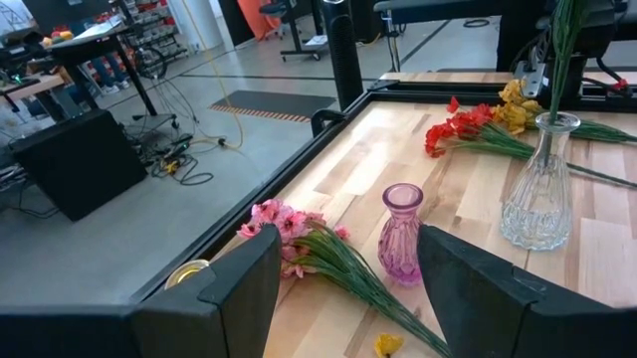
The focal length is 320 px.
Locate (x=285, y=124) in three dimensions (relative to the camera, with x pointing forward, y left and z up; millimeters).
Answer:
(2746, 309, 487)

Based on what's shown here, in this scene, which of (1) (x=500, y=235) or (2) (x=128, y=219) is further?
(2) (x=128, y=219)

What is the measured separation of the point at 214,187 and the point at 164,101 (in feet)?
6.76

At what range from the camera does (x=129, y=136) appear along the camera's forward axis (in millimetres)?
2955

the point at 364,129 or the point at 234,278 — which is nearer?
the point at 234,278

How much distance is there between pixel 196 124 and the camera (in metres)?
3.17

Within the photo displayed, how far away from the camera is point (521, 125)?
0.52 meters

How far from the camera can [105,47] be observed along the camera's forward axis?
2611 millimetres

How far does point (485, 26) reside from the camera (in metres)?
3.70

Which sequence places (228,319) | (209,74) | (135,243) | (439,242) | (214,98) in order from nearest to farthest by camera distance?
1. (228,319)
2. (439,242)
3. (135,243)
4. (214,98)
5. (209,74)

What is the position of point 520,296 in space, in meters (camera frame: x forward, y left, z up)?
(0.061, -0.038, -0.022)

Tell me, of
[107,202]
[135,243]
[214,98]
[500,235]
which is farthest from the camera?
[214,98]

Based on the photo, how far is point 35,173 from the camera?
199.8 centimetres

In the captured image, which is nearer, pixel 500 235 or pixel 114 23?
pixel 500 235

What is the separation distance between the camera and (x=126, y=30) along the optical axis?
256.2cm

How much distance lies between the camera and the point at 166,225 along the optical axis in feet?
6.50

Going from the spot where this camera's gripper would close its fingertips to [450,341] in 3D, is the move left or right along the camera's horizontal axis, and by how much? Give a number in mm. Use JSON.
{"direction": "right", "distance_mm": 24}

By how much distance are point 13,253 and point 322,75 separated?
2.99 meters

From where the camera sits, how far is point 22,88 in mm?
2039

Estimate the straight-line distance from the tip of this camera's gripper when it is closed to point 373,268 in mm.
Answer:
280

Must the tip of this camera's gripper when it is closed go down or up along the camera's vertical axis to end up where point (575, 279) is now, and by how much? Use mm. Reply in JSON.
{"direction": "down", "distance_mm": 76}

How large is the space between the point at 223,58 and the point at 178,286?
5622 mm

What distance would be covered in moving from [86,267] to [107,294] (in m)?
0.35

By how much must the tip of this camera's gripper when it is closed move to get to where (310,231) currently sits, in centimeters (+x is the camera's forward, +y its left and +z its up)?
(25.1, 2.3, -3.6)

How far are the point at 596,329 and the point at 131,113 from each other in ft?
13.35

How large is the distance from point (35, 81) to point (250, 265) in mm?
2891

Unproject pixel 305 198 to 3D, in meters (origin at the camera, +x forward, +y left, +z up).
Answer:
(0.507, 0.026, -0.026)
